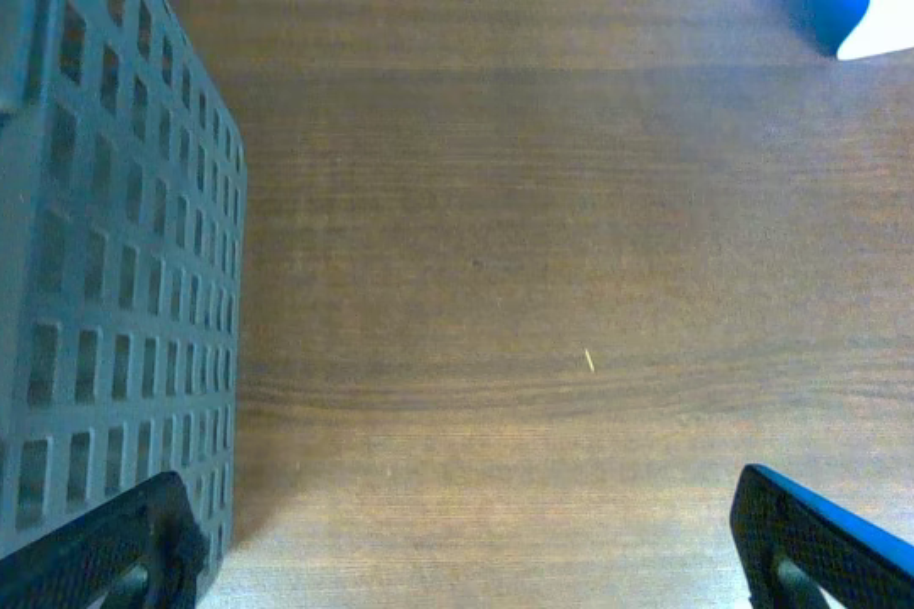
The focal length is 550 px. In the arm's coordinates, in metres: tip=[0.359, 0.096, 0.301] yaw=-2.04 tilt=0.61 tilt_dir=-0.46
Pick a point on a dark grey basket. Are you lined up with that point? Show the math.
Dark grey basket: at (88, 371)
Going straight down, the gripper lands at: (467, 419)
Error right in the image ~ -0.140 m
Error up in the image ~ 0.024 m
Image right, in the arm's axes = (cos(yaw), sin(yaw)) = (cos(-2.04), sin(-2.04)) = (-0.452, -0.892)
Image up, in the arm's axes = (-sin(yaw), cos(yaw)) = (0.892, -0.452)
Move = error right * image right + error up * image up = -0.140 * (-0.452, -0.892) + 0.024 * (0.892, -0.452) = (0.085, 0.114) m
Target = tip + move = (0.359, 0.096) + (0.085, 0.114) = (0.444, 0.210) m
Length of the move = sqrt(0.085**2 + 0.114**2) = 0.142 m
Lined up (within 0.02 m)? 0.142 >= 0.02, so no
